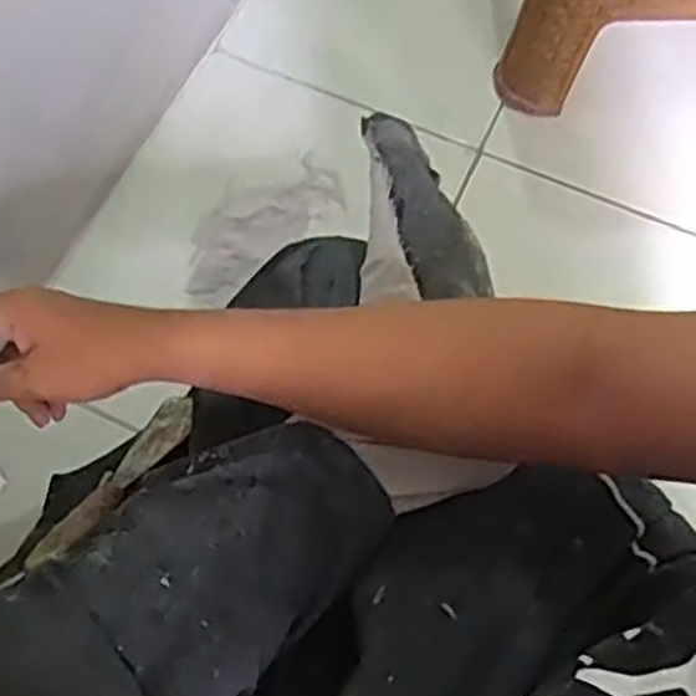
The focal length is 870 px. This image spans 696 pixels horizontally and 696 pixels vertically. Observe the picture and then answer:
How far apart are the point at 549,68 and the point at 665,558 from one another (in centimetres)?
50.4

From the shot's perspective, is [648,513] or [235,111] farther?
[235,111]

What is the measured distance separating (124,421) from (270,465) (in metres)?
0.259

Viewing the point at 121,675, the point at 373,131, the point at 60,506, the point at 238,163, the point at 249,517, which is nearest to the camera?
the point at 121,675

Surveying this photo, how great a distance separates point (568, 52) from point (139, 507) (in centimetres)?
58.7

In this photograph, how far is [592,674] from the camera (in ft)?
1.178

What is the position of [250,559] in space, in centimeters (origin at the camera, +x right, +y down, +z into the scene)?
(-5.6, 12.1, 48.8)

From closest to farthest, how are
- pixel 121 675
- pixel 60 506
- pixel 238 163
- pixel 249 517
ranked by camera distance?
1. pixel 121 675
2. pixel 249 517
3. pixel 60 506
4. pixel 238 163

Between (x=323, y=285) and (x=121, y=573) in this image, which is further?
(x=323, y=285)

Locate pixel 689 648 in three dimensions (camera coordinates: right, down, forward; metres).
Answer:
(0.131, 0.116, 0.340)

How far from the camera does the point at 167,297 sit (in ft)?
2.518

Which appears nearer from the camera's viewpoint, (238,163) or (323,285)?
(323,285)

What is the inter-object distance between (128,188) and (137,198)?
1.2 centimetres

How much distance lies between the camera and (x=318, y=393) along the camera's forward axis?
0.496 m

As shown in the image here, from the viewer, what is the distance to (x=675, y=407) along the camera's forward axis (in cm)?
42.2

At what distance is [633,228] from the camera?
2.787ft

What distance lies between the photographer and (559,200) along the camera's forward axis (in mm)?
849

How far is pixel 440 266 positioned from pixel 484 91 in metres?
0.404

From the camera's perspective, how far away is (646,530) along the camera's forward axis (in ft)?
1.748

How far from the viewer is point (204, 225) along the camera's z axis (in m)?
0.795

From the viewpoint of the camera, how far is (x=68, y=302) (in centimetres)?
51.8

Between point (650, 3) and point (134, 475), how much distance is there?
59.4 centimetres

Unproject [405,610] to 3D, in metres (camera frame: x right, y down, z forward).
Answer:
(0.034, 0.155, 0.510)
